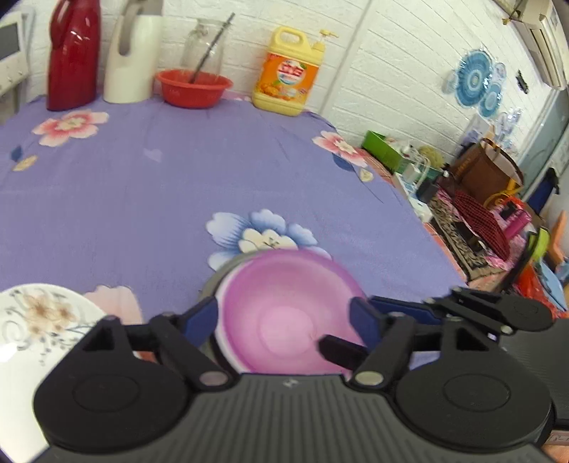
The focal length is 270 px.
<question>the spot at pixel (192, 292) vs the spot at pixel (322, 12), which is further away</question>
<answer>spot at pixel (322, 12)</answer>
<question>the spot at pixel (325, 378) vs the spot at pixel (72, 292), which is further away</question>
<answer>spot at pixel (72, 292)</answer>
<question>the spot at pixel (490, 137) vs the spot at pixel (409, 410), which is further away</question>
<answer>spot at pixel (490, 137)</answer>
